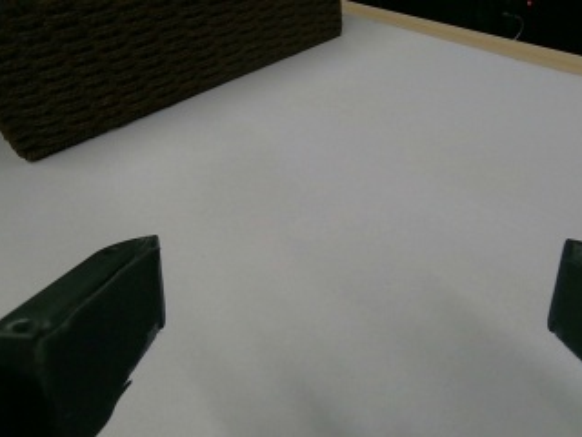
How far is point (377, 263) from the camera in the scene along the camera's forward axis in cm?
22.8

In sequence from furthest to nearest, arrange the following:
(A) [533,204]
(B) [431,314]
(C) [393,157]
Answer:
(C) [393,157] > (A) [533,204] > (B) [431,314]

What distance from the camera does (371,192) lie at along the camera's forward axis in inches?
10.76

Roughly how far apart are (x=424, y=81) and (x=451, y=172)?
0.15 m

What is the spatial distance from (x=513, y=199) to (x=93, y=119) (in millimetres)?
354

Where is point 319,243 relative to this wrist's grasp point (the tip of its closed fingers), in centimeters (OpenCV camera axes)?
(0.2, 0.9, 13.5)

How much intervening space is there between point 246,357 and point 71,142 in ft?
0.93

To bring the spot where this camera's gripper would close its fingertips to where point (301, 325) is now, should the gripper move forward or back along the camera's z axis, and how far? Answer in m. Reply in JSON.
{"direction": "forward", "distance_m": 0.096}

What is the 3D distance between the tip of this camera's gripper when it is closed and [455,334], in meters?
0.11

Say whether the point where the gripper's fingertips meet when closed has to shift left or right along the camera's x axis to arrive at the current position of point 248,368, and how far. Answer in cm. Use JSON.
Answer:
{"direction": "left", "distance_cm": 3.7}

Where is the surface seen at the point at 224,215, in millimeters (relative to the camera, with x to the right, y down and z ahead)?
(-46, -2, 278)

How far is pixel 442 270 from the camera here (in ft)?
0.71

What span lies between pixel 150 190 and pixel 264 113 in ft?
0.42

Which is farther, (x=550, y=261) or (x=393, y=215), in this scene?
(x=393, y=215)

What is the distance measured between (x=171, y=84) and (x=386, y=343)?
32.5 cm

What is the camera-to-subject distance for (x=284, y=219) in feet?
0.88

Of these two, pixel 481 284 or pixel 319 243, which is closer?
pixel 481 284

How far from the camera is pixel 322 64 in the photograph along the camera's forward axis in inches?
17.30

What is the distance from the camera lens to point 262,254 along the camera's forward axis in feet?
0.81

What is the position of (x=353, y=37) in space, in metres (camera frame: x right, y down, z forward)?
(0.079, -0.226, 0.489)

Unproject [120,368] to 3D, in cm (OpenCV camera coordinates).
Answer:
(-3.0, 2.6, 7.1)

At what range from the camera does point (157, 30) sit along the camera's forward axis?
0.36 meters

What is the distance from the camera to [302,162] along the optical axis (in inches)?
12.18

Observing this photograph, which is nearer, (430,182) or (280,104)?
(430,182)

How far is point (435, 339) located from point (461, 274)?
44 millimetres

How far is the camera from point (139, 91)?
381mm

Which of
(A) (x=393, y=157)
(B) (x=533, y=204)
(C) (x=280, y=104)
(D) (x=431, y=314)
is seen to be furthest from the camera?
(C) (x=280, y=104)
